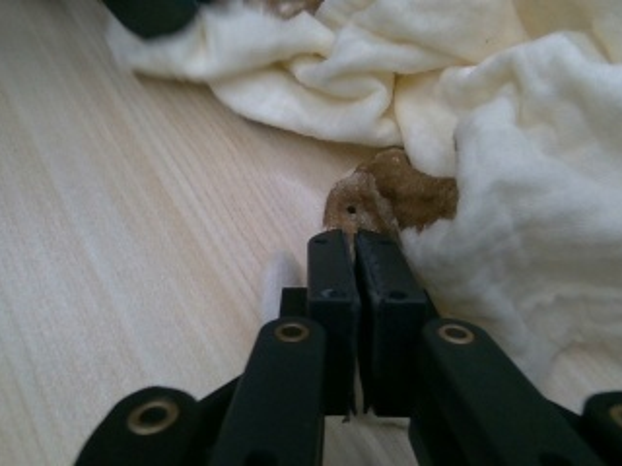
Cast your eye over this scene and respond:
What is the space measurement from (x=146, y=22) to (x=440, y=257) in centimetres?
10.3

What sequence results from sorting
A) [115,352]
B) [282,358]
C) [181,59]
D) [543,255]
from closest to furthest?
[282,358]
[543,255]
[115,352]
[181,59]

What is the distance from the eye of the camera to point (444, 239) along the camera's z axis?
88mm

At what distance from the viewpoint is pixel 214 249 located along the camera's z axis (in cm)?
11.9

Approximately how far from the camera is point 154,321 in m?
0.111

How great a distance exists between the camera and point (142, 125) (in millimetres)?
137

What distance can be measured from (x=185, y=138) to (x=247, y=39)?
36 millimetres

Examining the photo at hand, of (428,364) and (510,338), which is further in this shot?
(510,338)

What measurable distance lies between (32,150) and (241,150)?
2.64 inches

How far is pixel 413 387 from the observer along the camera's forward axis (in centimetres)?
7.1

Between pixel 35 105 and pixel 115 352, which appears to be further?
pixel 35 105

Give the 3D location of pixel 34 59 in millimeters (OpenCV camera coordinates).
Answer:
(-99, -62, 149)

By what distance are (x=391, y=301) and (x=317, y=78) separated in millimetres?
89

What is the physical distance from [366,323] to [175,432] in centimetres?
3.6

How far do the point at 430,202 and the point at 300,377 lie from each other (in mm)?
54

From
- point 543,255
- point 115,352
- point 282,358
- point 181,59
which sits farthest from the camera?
point 181,59

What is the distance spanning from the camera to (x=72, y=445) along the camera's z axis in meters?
0.099

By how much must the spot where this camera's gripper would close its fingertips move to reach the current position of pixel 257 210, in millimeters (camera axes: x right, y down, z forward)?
(-23, -13, 12)

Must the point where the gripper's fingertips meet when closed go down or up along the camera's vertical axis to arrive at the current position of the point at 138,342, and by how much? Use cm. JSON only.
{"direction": "down", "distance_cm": 2.2}

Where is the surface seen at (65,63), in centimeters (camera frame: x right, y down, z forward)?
(-8.7, -6.0, 14.8)

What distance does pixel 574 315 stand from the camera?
0.288 feet

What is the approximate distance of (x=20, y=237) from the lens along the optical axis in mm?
120

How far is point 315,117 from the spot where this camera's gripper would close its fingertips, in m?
0.047

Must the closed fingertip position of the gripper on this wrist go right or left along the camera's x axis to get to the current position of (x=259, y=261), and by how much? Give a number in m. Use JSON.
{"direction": "left", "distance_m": 0.022}

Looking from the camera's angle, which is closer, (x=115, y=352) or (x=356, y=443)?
(x=356, y=443)

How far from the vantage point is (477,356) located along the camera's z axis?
0.061 m

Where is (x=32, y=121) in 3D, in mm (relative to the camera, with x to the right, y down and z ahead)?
(-92, -37, 137)
